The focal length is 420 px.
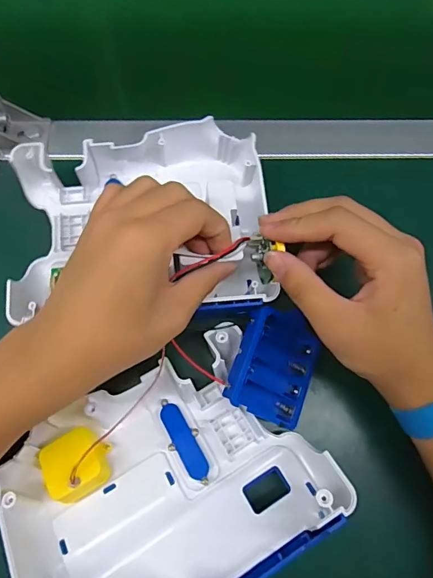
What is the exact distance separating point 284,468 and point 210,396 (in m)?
0.068

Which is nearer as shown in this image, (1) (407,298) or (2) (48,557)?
(1) (407,298)

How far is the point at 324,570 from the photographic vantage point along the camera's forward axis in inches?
11.86

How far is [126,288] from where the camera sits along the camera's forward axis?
0.219 m

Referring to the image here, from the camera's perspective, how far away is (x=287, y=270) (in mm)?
259

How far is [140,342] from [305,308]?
0.331 feet

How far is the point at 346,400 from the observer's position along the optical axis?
321 millimetres

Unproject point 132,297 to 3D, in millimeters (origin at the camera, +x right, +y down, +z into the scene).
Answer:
(-44, 4, 222)

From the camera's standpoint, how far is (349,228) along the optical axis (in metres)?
0.243

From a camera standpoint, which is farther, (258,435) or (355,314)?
(258,435)

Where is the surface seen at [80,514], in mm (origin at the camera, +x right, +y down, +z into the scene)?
(-88, 145, 280)

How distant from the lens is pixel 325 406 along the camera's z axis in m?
0.323

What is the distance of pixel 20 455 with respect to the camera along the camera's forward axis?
272mm

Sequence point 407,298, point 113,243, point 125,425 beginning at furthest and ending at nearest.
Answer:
point 125,425 → point 407,298 → point 113,243

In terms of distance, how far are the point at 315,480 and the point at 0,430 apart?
196mm

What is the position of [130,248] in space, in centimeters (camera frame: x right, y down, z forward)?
(-4.4, -2.1, 21.3)

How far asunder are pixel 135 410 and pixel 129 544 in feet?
0.267

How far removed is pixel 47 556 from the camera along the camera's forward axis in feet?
0.891

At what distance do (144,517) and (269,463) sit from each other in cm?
8.9

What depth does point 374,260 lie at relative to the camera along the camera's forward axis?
242mm

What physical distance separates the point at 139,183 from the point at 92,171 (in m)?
0.094

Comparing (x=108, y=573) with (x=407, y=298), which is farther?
(x=108, y=573)

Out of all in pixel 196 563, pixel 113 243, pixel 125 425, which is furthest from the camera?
pixel 125 425
